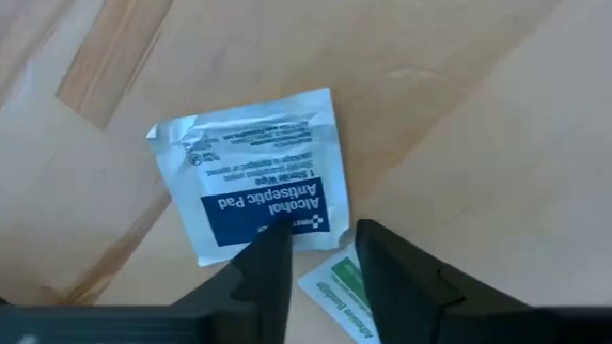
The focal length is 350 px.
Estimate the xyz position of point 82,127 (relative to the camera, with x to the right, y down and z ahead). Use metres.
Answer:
(-0.065, -0.013, 0.099)

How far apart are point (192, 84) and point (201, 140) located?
1.5cm

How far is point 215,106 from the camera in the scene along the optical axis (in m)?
0.095

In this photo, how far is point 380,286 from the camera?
86mm

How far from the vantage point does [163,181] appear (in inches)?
4.12

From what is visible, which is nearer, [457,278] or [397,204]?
[457,278]

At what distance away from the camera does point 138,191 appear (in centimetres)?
10.7

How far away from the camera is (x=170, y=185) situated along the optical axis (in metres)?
0.105

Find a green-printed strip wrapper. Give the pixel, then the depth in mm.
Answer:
[331,287], 117 mm

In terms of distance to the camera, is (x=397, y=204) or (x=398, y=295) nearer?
(x=398, y=295)

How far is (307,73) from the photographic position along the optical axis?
0.091 metres

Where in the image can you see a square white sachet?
(255, 177)

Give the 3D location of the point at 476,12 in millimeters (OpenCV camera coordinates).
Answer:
(41, -38, 83)

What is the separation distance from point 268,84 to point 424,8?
0.043m

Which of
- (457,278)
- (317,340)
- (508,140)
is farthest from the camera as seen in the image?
(317,340)

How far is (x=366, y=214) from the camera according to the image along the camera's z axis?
10.6 centimetres

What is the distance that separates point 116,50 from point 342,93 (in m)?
0.061

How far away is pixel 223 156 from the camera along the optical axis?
0.100m

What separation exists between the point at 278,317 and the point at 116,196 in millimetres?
66
